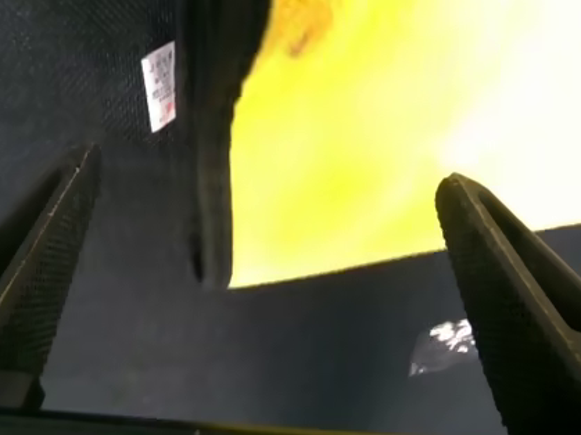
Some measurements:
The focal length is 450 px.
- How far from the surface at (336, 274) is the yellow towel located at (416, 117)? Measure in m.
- 0.076 metres
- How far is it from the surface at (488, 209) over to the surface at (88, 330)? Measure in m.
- 0.154 metres
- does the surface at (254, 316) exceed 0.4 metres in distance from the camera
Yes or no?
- no
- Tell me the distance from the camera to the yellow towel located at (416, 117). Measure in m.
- 0.177 metres
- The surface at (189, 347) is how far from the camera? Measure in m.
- 0.200 metres
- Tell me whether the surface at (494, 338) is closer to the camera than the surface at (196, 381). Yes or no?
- yes
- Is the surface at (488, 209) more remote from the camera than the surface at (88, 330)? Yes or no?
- no
